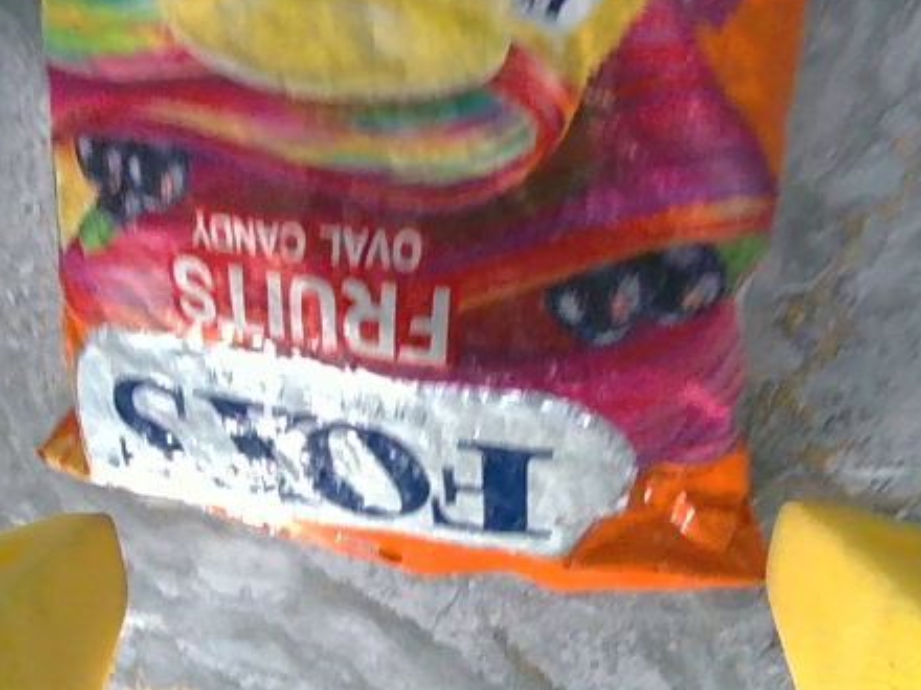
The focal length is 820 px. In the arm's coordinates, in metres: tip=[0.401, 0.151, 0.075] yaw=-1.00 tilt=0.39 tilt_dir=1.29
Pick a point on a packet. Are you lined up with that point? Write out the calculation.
Packet: pixel (423, 19)
Where the gripper would land: (494, 453)
Error right in the image ~ -0.008 m
Error up in the image ~ 0.061 m
Image right, in the arm's axes = (cos(yaw), sin(yaw)) = (cos(-1.00), sin(-1.00)) = (0.540, -0.841)
Image up, in the arm's axes = (-sin(yaw), cos(yaw)) = (0.841, 0.540)
Move = error right * image right + error up * image up = -0.008 * (0.540, -0.841) + 0.061 * (0.841, 0.540) = (0.047, 0.040) m
Goal = tip + move = (0.401, 0.151) + (0.047, 0.040) = (0.448, 0.191) m
Length of the move = sqrt(0.047**2 + 0.040**2) = 0.062 m
Lined up (within 0.02 m)? 0.062 >= 0.02, so no
